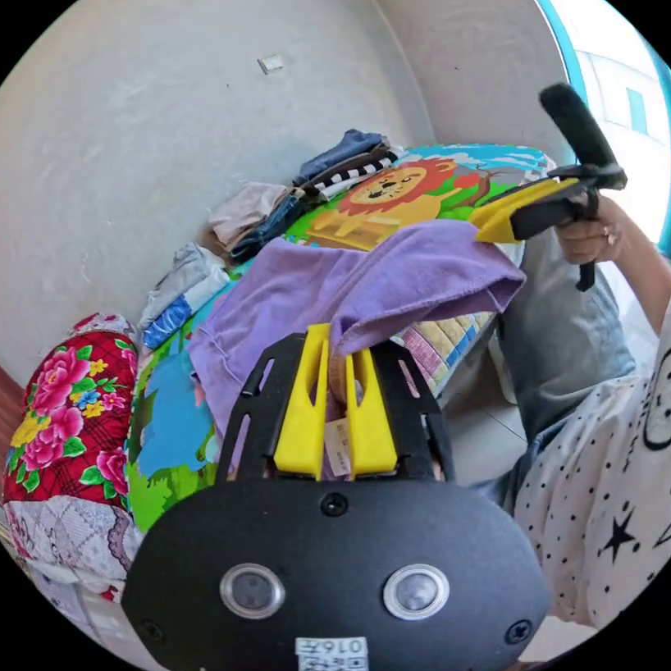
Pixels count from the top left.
**How far is point (282, 199) from where the picture was taken? Use centimeters. No need to be exact.**
87cm

**From this vantage point, how far off is point (195, 207)? Use centimeters. No need to be exact.**
101cm

**How far does point (457, 410) lie from the point of view of this shot? Use centimeters. No need to be exact.**
93cm

**How much distance separates the camera from point (268, 264)? Use centimeters. No need to be exact.**
64cm

**Compare point (340, 239) with point (294, 416): which one is closer to the camera?**
point (294, 416)

**How far apart, point to point, are point (340, 239) and point (268, 264)? Use centimeters. No need to be exact.**
23cm

**What's the camera's distance to point (453, 344)? Use centimeters. No need to be exact.**
39cm

**Kindly provide the distance between point (453, 344) and point (294, 416). Use centimeters. No need to be exact.**
39cm

